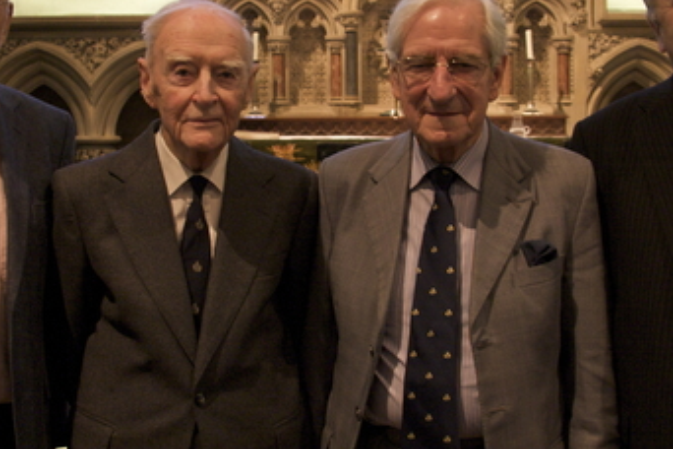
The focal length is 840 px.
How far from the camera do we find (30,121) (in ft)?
6.15

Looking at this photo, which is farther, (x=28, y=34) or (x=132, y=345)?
(x=28, y=34)

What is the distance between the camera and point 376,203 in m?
1.68

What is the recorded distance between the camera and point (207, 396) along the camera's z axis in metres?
1.61

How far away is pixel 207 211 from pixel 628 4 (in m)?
6.04

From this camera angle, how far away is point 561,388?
1698 mm

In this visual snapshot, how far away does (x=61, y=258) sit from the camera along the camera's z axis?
173 cm

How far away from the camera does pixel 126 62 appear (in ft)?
20.8

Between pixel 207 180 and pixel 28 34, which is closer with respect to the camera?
pixel 207 180

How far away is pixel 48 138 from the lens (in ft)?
6.23

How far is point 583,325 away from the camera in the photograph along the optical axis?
161cm

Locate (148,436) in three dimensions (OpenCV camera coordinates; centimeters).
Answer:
(-35, 39, 160)

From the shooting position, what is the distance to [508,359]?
5.07 ft

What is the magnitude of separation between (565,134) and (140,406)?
4.65 m

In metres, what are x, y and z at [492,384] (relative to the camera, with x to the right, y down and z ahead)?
(0.28, 0.29, 1.54)

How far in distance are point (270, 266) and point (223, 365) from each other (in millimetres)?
212

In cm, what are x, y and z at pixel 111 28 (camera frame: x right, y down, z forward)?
(-170, -148, 633)

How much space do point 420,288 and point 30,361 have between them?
793 millimetres

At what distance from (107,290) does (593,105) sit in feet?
17.0

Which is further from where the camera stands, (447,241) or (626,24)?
(626,24)

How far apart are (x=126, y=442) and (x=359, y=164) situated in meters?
0.71
